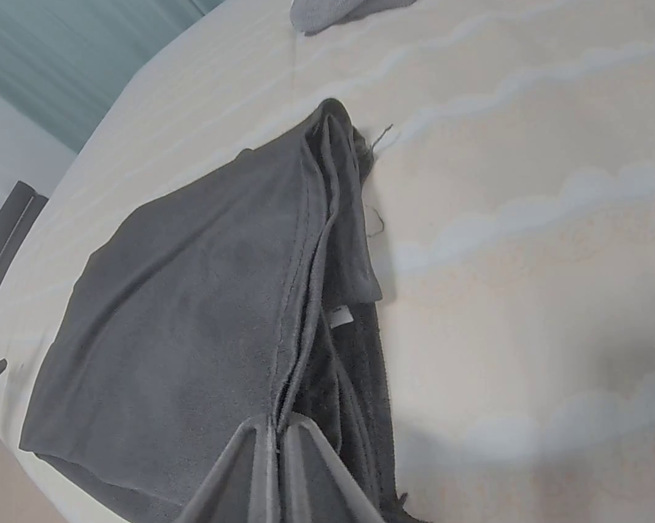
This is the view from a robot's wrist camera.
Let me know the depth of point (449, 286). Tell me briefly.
From the viewpoint of this photo, point (449, 286) is 12.1 cm away.

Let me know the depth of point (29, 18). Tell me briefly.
From the viewpoint of this photo, point (29, 18) is 100.2 cm away.

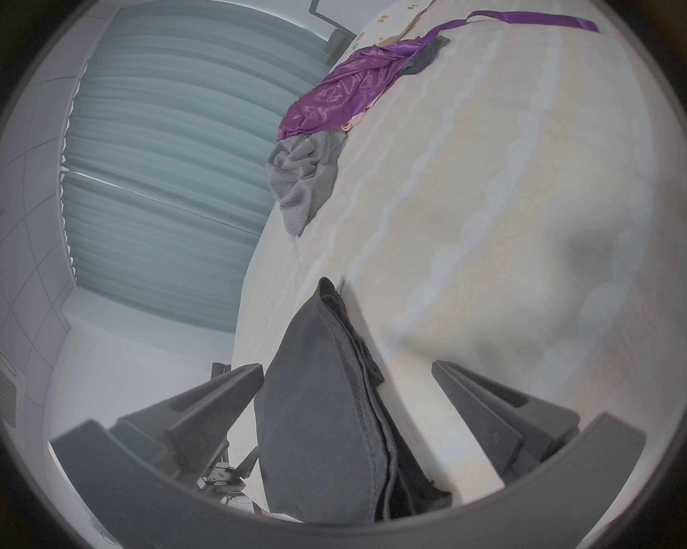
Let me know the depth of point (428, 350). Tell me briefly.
From the viewpoint of this photo, point (428, 350) is 9.7 cm away.

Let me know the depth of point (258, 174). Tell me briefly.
From the viewpoint of this photo, point (258, 174) is 129.4 cm away.

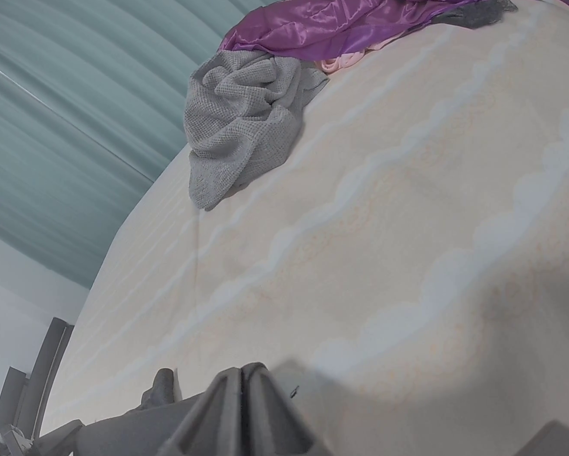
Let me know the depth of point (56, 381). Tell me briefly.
From the viewpoint of this photo, point (56, 381) is 41.2 cm away.

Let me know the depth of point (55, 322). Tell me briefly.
From the viewpoint of this photo, point (55, 322) is 129.0 cm away.

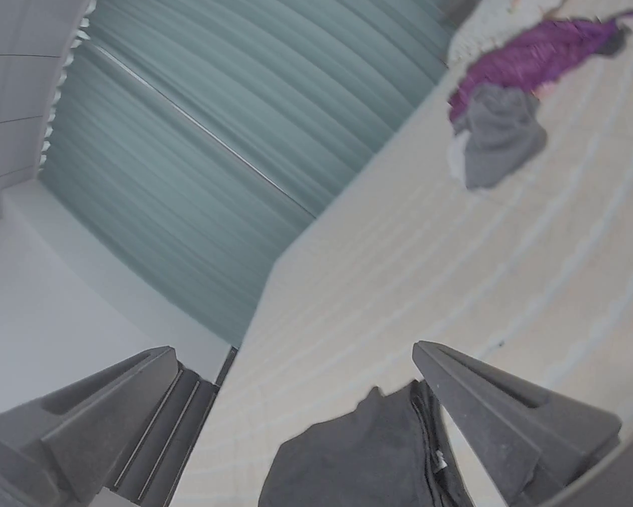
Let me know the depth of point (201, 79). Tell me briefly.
From the viewpoint of this photo, point (201, 79) is 137.0 cm away.

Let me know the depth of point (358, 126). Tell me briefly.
From the viewpoint of this photo, point (358, 126) is 150.9 cm away.

